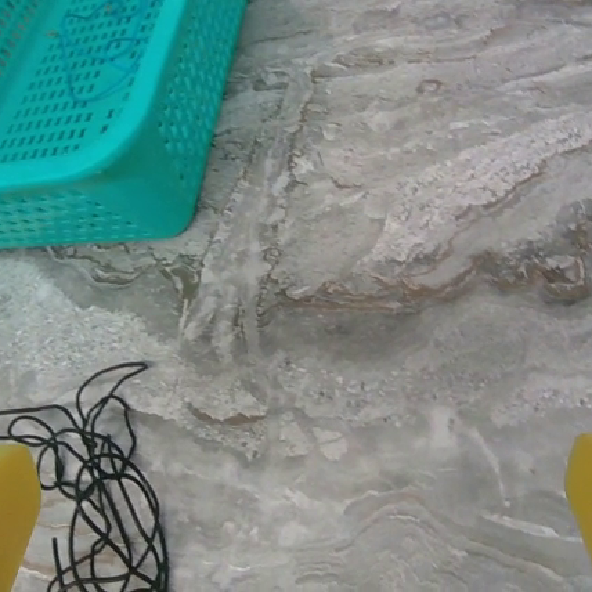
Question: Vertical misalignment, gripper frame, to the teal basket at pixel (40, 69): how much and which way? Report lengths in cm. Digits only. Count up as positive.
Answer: +2.6

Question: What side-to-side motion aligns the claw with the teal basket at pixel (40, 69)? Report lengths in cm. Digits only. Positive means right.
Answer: -20.8

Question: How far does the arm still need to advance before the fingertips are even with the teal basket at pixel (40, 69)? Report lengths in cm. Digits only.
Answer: 39.4

